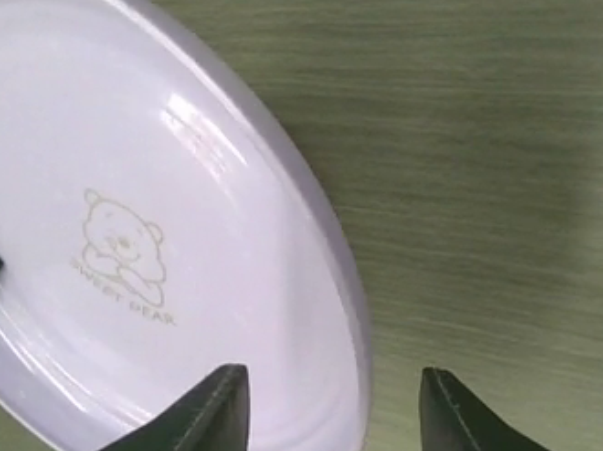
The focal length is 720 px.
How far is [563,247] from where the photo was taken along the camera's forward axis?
12.91 inches

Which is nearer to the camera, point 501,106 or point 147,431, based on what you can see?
point 147,431

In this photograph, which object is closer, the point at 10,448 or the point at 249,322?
the point at 249,322

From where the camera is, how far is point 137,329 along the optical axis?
249 mm

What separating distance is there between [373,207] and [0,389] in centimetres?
20.2

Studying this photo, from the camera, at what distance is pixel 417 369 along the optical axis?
0.363 meters

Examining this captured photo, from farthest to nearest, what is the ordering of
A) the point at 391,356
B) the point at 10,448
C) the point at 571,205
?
the point at 10,448 → the point at 391,356 → the point at 571,205

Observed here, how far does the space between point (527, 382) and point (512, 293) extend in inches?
1.71

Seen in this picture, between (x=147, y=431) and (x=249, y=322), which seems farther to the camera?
(x=249, y=322)

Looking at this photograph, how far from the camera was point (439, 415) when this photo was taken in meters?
0.121

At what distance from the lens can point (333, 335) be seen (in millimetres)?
179

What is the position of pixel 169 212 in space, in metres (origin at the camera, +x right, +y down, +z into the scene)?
(-0.037, -0.003, 0.208)

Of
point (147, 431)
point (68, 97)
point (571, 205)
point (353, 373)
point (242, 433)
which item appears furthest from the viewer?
point (571, 205)

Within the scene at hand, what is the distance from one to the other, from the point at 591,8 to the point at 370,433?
23.7cm

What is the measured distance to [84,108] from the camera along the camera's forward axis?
203 mm

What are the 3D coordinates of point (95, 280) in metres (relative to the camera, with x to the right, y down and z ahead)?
(-0.070, 0.019, 0.249)

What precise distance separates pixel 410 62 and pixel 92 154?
215 mm

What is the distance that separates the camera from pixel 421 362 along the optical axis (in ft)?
1.187

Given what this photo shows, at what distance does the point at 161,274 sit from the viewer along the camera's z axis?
0.743 feet

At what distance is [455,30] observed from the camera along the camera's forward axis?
14.52 inches

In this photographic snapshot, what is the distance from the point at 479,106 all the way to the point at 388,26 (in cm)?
7.1

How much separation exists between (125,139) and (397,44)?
222 mm

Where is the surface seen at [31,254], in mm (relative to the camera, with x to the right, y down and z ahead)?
(-96, 11, 263)
